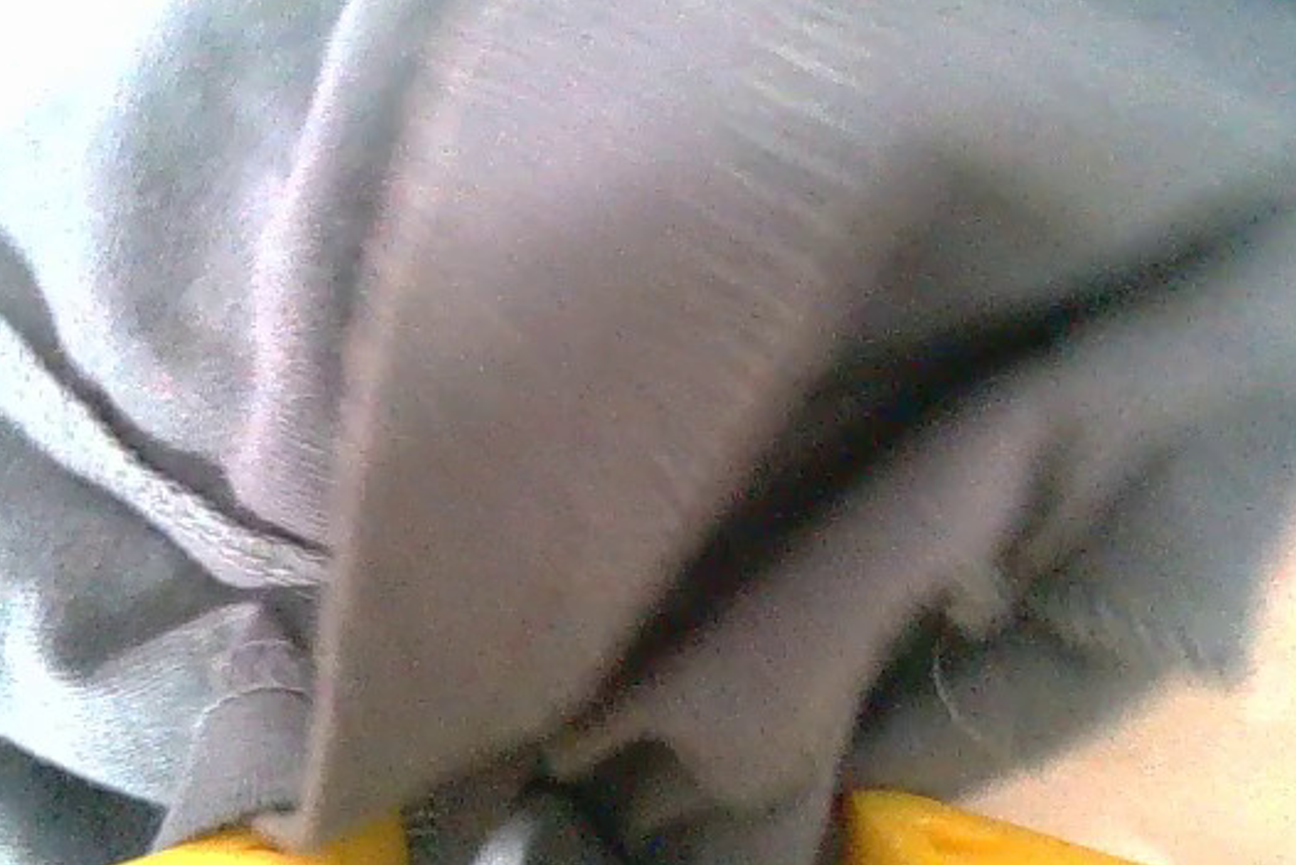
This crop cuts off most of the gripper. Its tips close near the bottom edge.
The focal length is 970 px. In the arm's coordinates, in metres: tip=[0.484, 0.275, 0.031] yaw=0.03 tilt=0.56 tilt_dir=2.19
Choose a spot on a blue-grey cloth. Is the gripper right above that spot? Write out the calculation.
Blue-grey cloth: at (267, 363)
Spot straight below the gripper: (644, 814)
Offset right in the image ≈ -0.039 m
Offset up in the image ≈ 0.047 m
Image right, in the arm's axes = (cos(yaw), sin(yaw)) = (cos(0.03), sin(0.03)) = (1.000, 0.030)
Image up, in the arm's axes = (-sin(yaw), cos(yaw)) = (-0.030, 1.000)
Move = offset right × image right + offset up × image up = -0.039 × (1.000, 0.030) + 0.047 × (-0.030, 1.000) = (-0.040, 0.046) m
Goal = tip + move = (0.484, 0.275) + (-0.040, 0.046) = (0.444, 0.321) m
Length of the move = √((-0.040)² + 0.046²) = 0.061 m
Lined up (within 0.02 m)? 0.061 ≥ 0.02, so no
